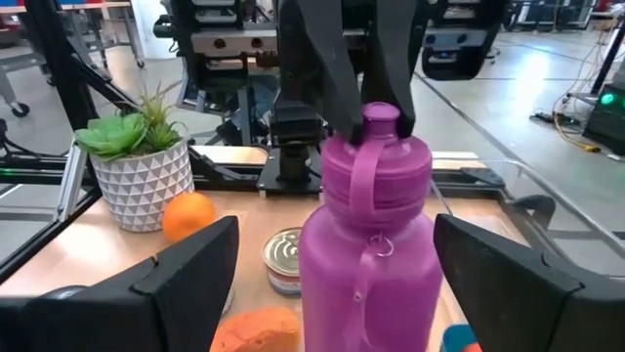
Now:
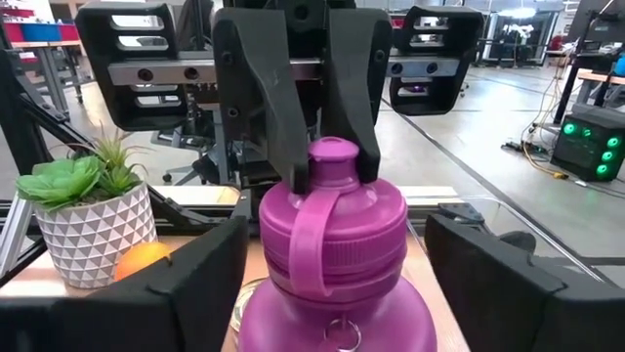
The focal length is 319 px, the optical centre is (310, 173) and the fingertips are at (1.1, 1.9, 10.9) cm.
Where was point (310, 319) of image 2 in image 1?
[356, 234]
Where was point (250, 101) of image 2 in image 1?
[303, 66]
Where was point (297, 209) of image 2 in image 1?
[352, 155]
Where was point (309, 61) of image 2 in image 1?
[355, 32]
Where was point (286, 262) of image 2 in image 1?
[347, 191]
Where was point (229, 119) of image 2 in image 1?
[286, 82]
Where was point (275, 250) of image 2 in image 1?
[337, 184]
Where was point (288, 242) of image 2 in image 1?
[349, 178]
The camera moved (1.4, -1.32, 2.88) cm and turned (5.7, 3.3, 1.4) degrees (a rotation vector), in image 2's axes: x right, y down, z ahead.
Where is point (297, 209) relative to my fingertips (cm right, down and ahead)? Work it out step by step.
Match in image 1: (352, 155)
Lens distortion: small
Corrected for the turn = (352, 155) rotated by (-5.7, -3.3, -1.4) degrees = (333, 186)
Shift in x = 333 - 297 = 36 px
Pixels from centre = 333 - 310 = 23 px
Depth = (focal length * move right - pixels from centre * move ahead) / shift = (319 * 1.4 - 23 * 2.88) / 36 = (446.6 - 66.24) / 36 = 380.36 / 36 = 10.6 cm
Right of the camera = (x - centre x) * depth / focal length = (297 - 310) * 10.6 / 319 = -0.4 cm
Down from the camera = (y - centre y) * depth / focal length = (209 - 173) * 10.6 / 319 = 1.2 cm
From the fingertips = (right, down, depth) - fingertips = (-0.4, 1.2, 10.6) - (1.1, 1.9, 10.9) = (-1.5, -0.7, -0.3) cm
Between the fingers? yes
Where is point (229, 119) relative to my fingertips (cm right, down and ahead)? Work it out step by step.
Match in image 1: (286, 82)
Lens distortion: small
Corrected for the turn = (286, 82) rotated by (-5.7, -3.3, -1.4) degrees = (266, 116)
Shift in x = 266 - 229 = 37 px
Pixels from centre = 266 - 310 = -44 px
Depth = (focal length * move right - pixels from centre * move ahead) / shift = (319 * 1.4 - (-44) * 2.88) / 37 = (446.6 - (-126.72)) / 37 = 573.32 / 37 = 15.5 cm
Right of the camera = (x - centre x) * depth / focal length = (229 - 310) * 15.5 / 319 = -3.9 cm
Down from the camera = (y - centre y) * depth / focal length = (119 - 173) * 15.5 / 319 = -2.6 cm
From the fingertips = (right, down, depth) - fingertips = (-3.9, -2.6, 15.5) - (1.1, 1.9, 10.9) = (-5.0, -4.5, 4.6) cm
Between the fingers? no
